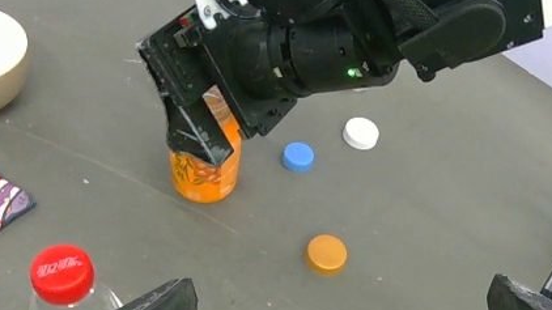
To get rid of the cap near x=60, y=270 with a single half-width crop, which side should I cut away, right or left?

left

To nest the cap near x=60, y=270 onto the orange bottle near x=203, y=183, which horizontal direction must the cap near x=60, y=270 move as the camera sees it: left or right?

right

